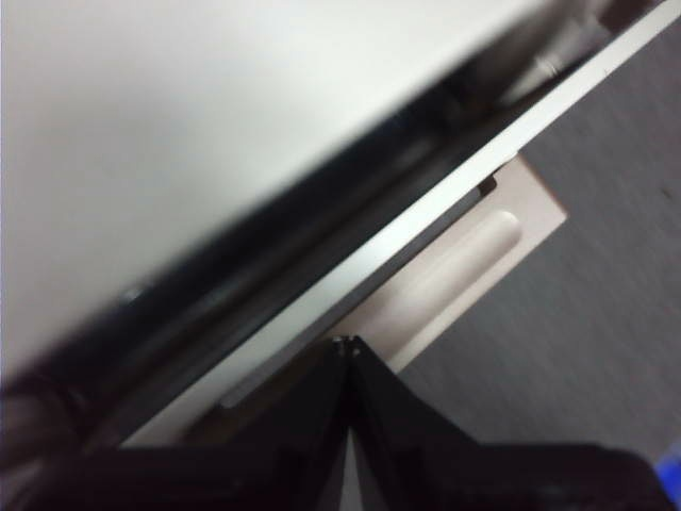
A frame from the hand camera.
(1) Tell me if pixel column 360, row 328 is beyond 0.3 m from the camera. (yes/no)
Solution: No
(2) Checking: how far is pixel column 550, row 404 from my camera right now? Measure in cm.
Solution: Approx. 32.1 cm
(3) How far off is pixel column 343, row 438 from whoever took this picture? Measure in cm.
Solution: Approx. 11.0 cm
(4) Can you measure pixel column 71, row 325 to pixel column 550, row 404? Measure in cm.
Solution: Approx. 29.7 cm
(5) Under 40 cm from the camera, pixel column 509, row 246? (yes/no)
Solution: Yes
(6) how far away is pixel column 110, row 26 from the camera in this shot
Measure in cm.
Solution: Approx. 12.9 cm
